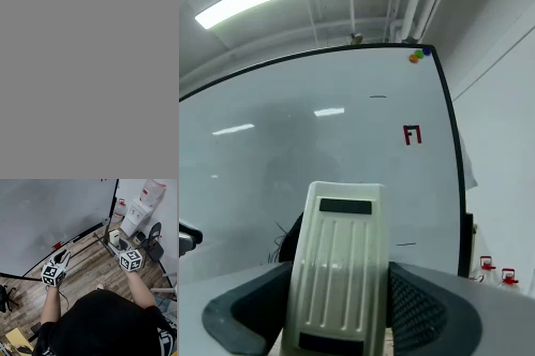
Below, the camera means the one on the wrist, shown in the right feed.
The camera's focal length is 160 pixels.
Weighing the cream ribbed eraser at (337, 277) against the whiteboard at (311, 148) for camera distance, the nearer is the cream ribbed eraser.
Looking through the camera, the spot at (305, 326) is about 0.064 metres away.
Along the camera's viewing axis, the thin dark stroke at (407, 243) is 0.448 metres out.
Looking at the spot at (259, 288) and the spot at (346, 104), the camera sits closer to the spot at (259, 288).
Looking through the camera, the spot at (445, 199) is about 0.456 metres away.
